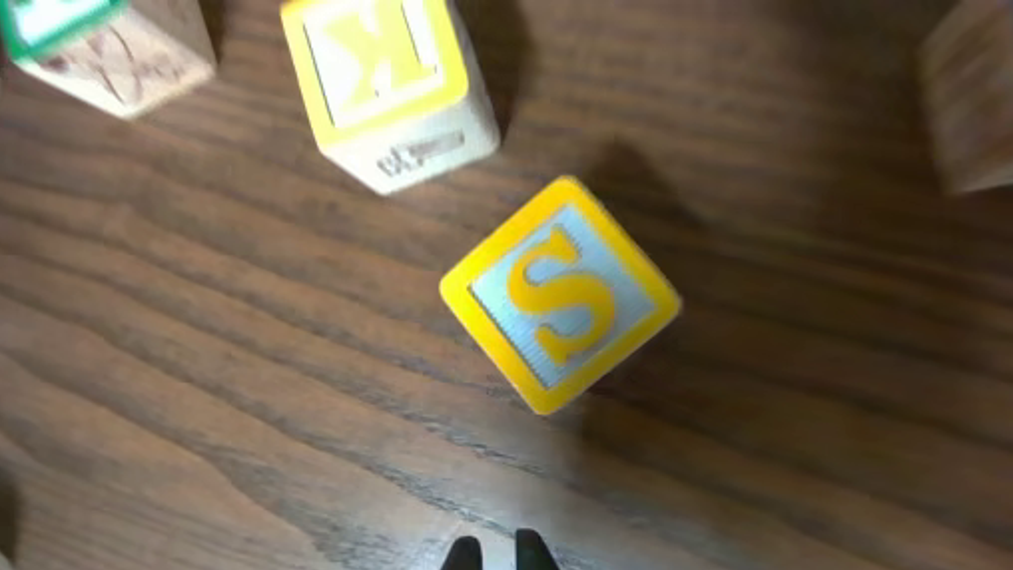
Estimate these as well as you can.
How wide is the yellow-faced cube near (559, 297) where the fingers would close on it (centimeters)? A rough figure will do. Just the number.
3

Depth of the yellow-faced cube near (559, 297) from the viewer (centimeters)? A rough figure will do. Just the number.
11

